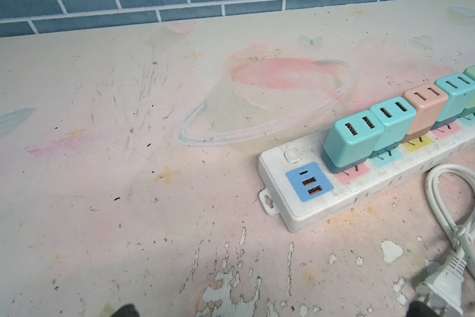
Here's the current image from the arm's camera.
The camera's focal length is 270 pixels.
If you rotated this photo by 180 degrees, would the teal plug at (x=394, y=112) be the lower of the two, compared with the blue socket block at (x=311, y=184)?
yes
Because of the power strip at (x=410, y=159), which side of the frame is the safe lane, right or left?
left
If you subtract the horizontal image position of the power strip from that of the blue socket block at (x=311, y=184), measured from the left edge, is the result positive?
no
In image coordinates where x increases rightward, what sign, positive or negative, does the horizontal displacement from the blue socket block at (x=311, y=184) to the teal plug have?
positive
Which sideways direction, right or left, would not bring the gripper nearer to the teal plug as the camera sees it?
left
